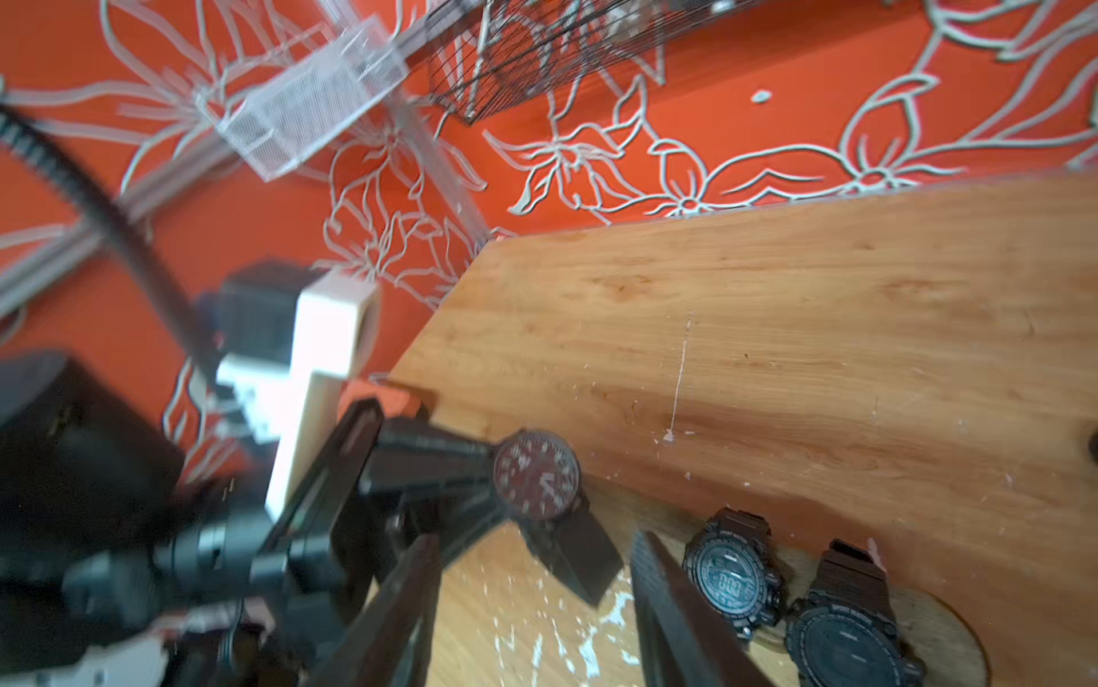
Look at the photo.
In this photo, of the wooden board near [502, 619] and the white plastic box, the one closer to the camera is the wooden board.
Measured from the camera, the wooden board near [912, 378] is 33.5 cm away.
